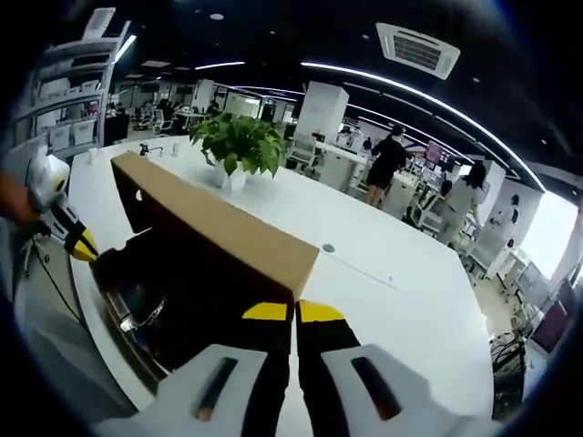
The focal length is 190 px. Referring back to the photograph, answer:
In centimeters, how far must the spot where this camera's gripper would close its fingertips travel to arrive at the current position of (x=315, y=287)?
30.8

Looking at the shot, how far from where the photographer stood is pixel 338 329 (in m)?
0.072

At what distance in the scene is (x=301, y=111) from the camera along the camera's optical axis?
5.243 m

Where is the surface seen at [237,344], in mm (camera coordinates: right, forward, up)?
(-21, 60, -50)

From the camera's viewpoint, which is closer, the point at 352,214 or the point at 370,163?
the point at 352,214

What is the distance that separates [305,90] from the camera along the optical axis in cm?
506.7

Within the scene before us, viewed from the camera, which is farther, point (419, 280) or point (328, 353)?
point (419, 280)

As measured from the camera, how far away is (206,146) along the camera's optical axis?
609 mm

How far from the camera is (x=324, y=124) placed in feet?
16.796

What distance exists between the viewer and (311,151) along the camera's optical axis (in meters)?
3.319

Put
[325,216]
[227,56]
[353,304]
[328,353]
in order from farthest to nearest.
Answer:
1. [227,56]
2. [325,216]
3. [353,304]
4. [328,353]

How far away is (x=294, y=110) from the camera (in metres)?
5.454

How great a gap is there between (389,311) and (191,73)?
8050mm

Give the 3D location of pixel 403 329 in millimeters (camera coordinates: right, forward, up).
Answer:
(259, 334, -266)

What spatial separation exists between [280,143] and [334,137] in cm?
533.8

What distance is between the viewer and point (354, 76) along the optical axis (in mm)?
3731

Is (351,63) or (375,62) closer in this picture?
(375,62)

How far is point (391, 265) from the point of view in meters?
0.560

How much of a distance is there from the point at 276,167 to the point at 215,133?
26.7 cm

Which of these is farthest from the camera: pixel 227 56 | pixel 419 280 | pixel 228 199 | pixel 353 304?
pixel 227 56

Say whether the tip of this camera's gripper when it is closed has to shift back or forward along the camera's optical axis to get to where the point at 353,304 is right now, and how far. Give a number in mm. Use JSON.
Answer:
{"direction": "forward", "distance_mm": 259}

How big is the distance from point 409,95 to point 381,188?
3112mm

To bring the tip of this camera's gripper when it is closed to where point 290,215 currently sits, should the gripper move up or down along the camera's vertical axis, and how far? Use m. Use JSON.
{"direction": "up", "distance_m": 0.055}

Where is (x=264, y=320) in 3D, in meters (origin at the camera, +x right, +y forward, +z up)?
(-0.013, 0.081, -0.050)

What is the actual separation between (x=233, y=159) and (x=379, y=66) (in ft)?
13.187

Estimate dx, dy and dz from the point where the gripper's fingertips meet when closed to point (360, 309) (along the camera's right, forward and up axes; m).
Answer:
(0.142, 0.249, -0.157)

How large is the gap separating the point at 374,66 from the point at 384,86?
110.0 centimetres
